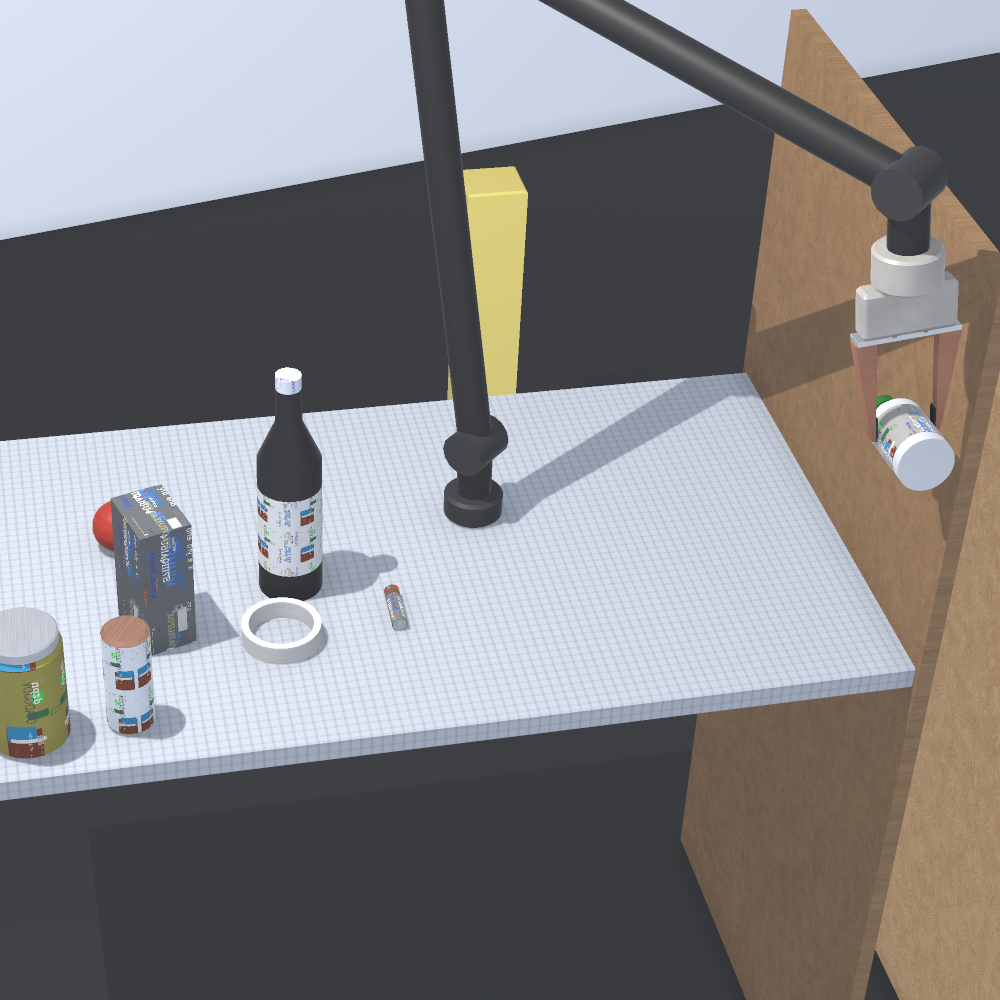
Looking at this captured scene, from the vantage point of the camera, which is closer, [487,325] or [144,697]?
[144,697]

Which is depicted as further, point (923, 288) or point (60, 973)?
point (60, 973)

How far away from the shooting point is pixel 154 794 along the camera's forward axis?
370.1cm

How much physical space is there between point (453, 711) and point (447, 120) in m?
0.67

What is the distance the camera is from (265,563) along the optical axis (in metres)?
2.64

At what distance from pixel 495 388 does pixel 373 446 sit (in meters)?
1.11

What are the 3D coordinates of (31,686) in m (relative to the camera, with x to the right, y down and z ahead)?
(-0.496, 0.198, 2.361)

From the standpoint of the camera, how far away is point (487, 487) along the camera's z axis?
2782 millimetres

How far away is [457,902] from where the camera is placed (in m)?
3.54

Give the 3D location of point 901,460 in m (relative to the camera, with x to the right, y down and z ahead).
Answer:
(0.418, -0.041, 2.321)

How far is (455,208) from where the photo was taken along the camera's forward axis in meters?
2.57

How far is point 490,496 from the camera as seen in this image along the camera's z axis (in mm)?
2792

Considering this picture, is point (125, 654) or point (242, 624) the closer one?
point (125, 654)

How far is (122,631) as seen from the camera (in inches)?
94.45

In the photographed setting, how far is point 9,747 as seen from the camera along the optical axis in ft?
7.91

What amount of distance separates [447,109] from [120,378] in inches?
90.52

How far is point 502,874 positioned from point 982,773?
35.17 inches

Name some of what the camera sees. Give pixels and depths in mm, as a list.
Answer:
- box (155,566): 2500 mm
- battery (395,607): 2635 mm
